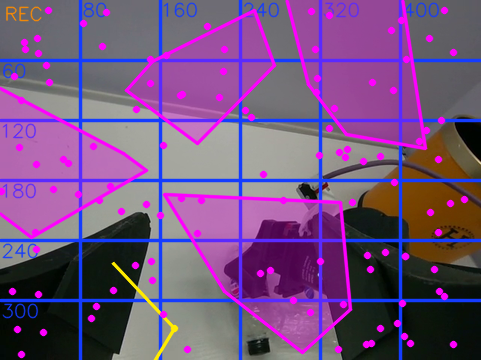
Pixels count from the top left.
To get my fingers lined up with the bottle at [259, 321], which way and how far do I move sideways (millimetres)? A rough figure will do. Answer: right by 32
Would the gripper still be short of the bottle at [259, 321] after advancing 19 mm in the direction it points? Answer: yes
